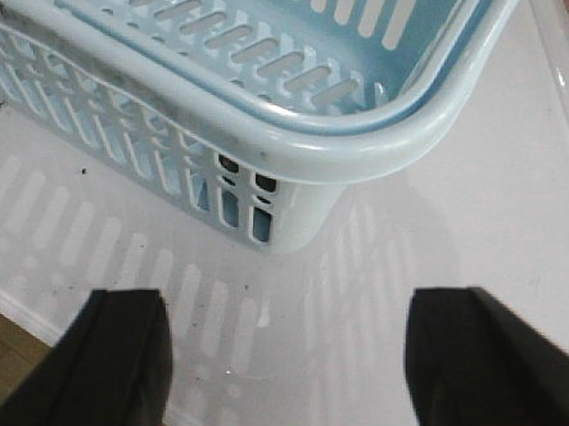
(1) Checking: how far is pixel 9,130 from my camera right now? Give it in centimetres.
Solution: 40.4 cm or so.
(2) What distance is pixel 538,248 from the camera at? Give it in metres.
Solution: Its depth is about 0.411 m.
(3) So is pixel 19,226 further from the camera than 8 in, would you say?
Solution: Yes.
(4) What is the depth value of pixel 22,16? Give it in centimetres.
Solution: Estimated at 21.9 cm.
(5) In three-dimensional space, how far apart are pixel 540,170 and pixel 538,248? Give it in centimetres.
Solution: My estimate is 5.9 cm.
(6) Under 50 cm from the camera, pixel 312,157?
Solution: Yes.
